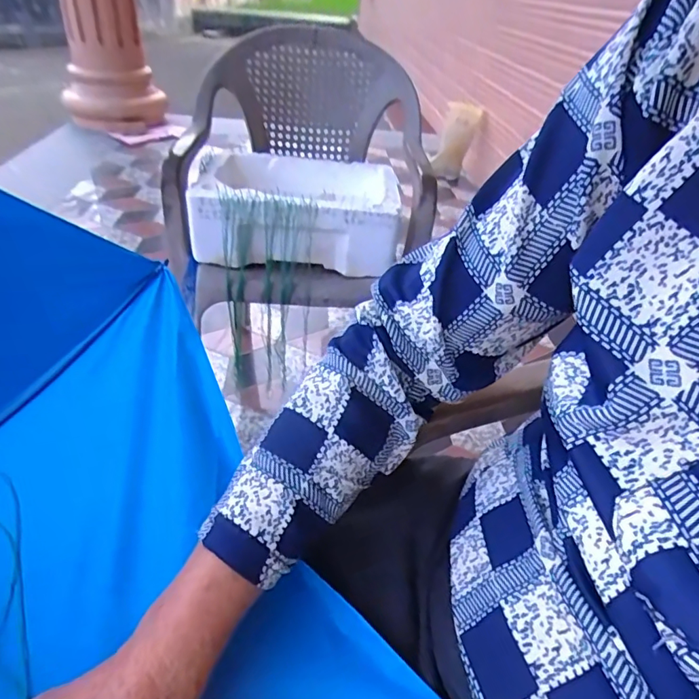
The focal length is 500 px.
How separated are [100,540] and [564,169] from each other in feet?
1.118

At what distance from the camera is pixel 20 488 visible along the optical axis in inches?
12.96

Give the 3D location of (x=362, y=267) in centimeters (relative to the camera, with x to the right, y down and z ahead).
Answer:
(2.3, -15.1, 91.9)

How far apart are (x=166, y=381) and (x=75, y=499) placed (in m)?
0.096

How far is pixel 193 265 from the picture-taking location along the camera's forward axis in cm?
93.7

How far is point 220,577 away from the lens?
251mm

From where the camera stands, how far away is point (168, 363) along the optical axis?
1.202 feet

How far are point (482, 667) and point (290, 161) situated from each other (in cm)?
104.8

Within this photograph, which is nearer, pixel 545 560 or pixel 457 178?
pixel 545 560

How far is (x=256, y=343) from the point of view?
4.581 feet

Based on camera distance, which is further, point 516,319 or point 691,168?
point 516,319

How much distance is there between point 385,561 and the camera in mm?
325

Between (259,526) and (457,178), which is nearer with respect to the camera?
(259,526)

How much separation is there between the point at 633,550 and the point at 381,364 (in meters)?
0.156

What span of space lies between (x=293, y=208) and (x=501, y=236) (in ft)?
2.135

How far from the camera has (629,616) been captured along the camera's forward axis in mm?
191

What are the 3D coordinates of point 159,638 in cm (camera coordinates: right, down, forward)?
(-9.1, 13.7, 23.9)

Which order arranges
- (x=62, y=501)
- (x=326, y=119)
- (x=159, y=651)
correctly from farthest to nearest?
1. (x=326, y=119)
2. (x=62, y=501)
3. (x=159, y=651)

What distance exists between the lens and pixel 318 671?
0.953 ft

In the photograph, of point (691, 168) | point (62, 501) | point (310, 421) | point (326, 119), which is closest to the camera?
point (691, 168)

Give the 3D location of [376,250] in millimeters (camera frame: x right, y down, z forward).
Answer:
(48, -178, 903)

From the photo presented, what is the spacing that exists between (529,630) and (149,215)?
7.029ft

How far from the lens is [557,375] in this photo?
0.756 feet
